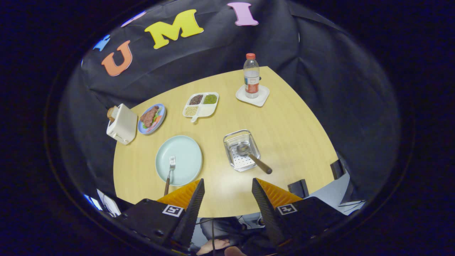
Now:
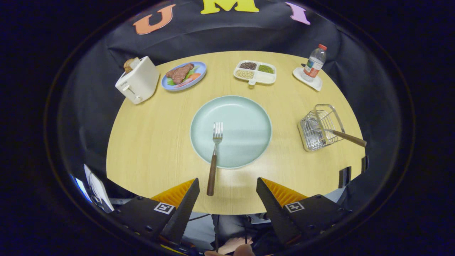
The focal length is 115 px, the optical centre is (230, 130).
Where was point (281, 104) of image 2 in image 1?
[217, 133]
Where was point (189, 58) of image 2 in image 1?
[157, 97]
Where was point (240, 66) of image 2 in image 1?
[190, 102]
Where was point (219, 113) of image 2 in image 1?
[172, 149]
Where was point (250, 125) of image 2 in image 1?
[190, 157]
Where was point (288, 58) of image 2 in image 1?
[239, 74]
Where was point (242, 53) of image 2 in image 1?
[196, 84]
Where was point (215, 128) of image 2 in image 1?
[170, 161]
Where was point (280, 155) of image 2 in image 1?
[214, 177]
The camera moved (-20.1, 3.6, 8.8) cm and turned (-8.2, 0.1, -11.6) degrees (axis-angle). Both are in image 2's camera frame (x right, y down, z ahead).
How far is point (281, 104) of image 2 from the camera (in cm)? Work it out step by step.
In image 1: (217, 133)
Lens distortion: too large to triangulate
Depth by eye: about 32.2 cm
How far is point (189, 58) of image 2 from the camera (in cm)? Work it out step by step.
In image 1: (157, 97)
Lens distortion: too large to triangulate
Depth by eye: about 52.7 cm
